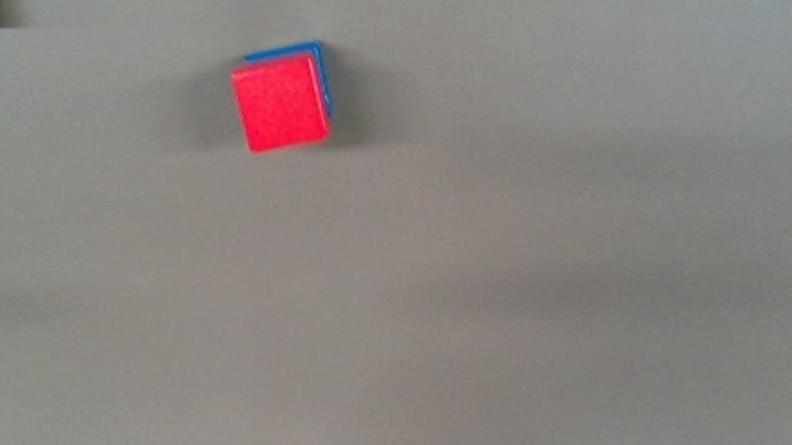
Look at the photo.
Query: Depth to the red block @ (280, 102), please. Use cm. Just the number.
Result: 42.8
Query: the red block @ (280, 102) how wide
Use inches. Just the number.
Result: 1.9
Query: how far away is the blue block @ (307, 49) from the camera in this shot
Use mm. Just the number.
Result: 459
